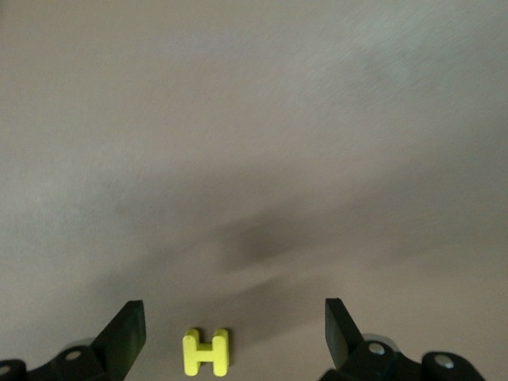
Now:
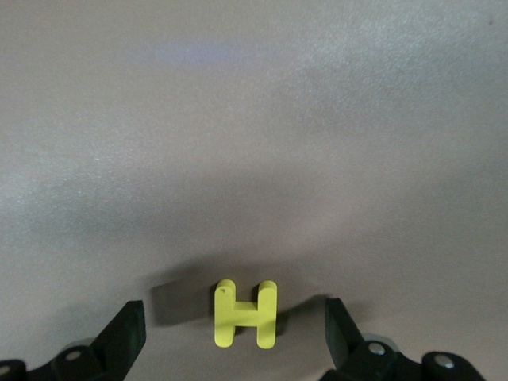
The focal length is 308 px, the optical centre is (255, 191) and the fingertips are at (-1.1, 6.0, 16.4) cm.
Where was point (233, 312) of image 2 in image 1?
[196, 352]
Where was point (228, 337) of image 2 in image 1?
[193, 369]
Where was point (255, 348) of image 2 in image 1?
[213, 375]
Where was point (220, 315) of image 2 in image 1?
[187, 355]
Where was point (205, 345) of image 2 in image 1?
[179, 373]
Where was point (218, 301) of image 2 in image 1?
[185, 345]
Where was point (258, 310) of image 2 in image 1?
[213, 351]
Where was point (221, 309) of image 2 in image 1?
[187, 350]
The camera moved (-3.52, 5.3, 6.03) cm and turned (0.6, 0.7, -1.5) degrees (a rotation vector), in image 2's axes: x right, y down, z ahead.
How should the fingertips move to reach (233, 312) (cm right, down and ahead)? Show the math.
In image 1: (196, 352)
Lens distortion: small
Corrected for the turn = (196, 352) rotated by (-0.6, -0.7, 1.5) degrees = (187, 355)
Shift in x = 187 − 233 = -46 px
Pixels from centre = 187 − 255 = -68 px
Depth = (focal length × move right − pixels from centre × move ahead) / shift = (308 × (-3.52) − (-68) × 6.03) / (-46) = (-1084.16 − (-410.04)) / (-46) = -674.12 / (-46) = 14.7 cm
Right of the camera = (x − centre x) × depth / focal length = (233 − 255) × 14.7 / 308 = -1.0 cm
Down from the camera = (y − centre y) × depth / focal length = (312 − 191) × 14.7 / 308 = 5.8 cm
Offset = (right, down, depth) − fingertips = (-1.0, 5.8, 14.7) − (-1.1, 6.0, 16.4) = (0.1, -0.2, -1.7) cm
Between the fingers? yes
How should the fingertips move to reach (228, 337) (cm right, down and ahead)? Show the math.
In image 1: (193, 369)
Lens distortion: small
Corrected for the turn = (193, 369) rotated by (-0.6, -0.7, 1.5) degrees = (184, 372)
Shift in x = 184 − 228 = -44 px
Pixels from centre = 184 − 255 = -71 px
Depth = (focal length × move right − pixels from centre × move ahead) / shift = (308 × (-3.52) − (-71) × 6.03) / (-44) = (-1084.16 − (-428.13)) / (-44) = -656.03 / (-44) = 14.9 cm
Right of the camera = (x − centre x) × depth / focal length = (228 − 255) × 14.9 / 308 = -1.3 cm
Down from the camera = (y − centre y) × depth / focal length = (337 − 191) × 14.9 / 308 = 7.1 cm
Offset = (right, down, depth) − fingertips = (-1.3, 7.1, 14.9) − (-1.1, 6.0, 16.4) = (-0.2, 1.1, -1.5) cm
Between the fingers? yes
